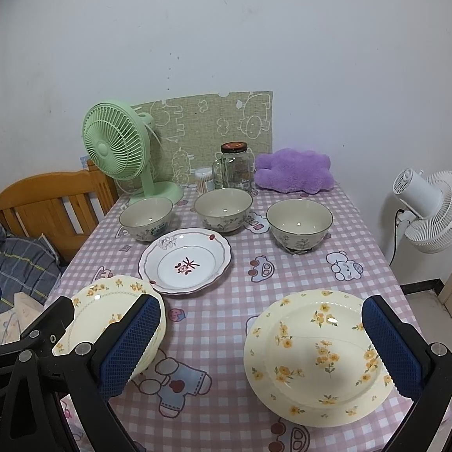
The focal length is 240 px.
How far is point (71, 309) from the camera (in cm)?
11.9
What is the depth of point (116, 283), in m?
0.370
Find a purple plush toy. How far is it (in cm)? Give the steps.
Position in the image: (287, 170)
Edges: (256, 168), (330, 172)
Size in the image = sqrt((330 - 256)^2 + (172 - 168)^2) = 74 px
Actual size: about 21.5 cm
Depth = focal length * actual size / size in the image = 240 * 21.5 / 74 = 69.7 cm
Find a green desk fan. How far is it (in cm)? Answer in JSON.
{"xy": [116, 137], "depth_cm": 44.0}
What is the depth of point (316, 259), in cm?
45.9
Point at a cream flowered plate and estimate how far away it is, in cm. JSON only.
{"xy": [314, 367], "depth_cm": 27.7}
